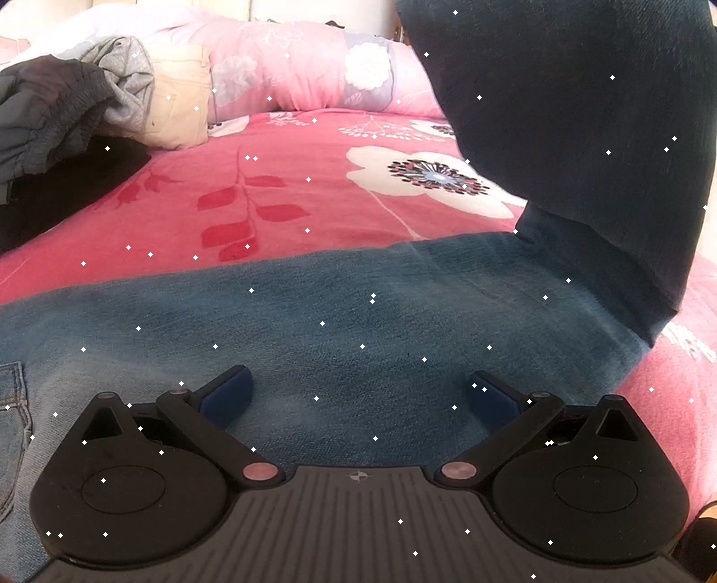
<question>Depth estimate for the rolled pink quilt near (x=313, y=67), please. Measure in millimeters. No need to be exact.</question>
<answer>588 mm</answer>
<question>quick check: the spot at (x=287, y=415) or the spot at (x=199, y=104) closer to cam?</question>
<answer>the spot at (x=287, y=415)</answer>
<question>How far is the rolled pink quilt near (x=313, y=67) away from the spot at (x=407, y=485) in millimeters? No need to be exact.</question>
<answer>749 mm</answer>
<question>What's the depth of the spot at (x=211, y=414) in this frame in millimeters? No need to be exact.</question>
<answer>101 mm</answer>
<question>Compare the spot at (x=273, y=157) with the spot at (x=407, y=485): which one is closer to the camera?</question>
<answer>the spot at (x=407, y=485)</answer>
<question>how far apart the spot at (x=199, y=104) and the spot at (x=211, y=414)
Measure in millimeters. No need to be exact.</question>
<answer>605 mm</answer>
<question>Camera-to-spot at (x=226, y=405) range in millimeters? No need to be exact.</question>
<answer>113 mm</answer>
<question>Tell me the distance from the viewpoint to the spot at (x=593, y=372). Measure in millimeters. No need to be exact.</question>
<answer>147 mm</answer>
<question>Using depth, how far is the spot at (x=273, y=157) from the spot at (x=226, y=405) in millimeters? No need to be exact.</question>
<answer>417 mm</answer>
